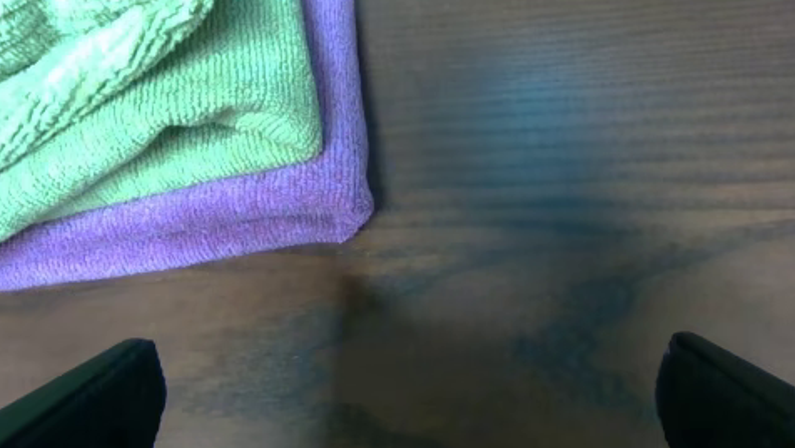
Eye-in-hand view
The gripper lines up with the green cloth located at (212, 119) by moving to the left.
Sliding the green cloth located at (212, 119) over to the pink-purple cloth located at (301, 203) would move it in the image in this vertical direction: down.
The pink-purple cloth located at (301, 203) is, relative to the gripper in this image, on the left.
